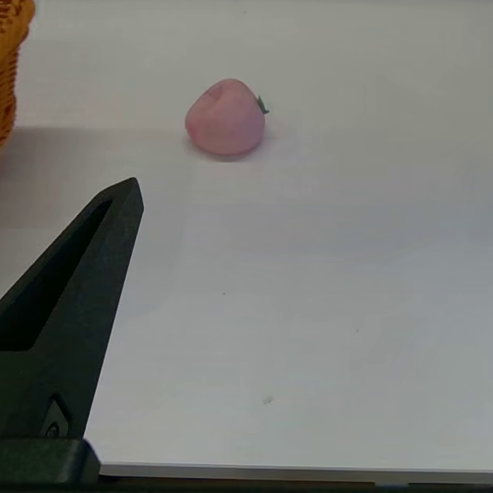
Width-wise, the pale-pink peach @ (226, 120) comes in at 0.06m.
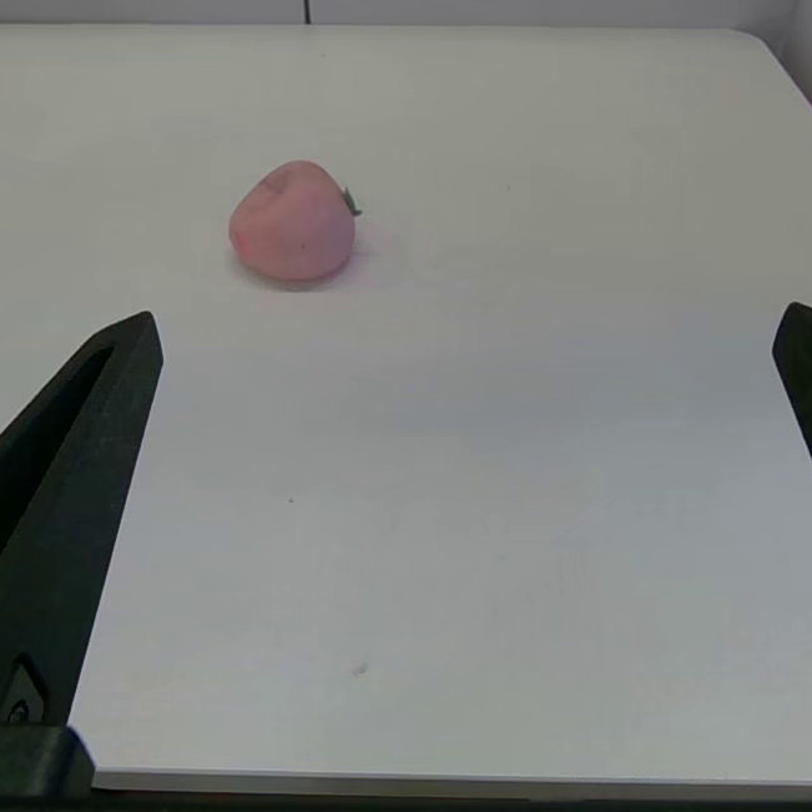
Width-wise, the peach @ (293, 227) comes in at 0.06m.
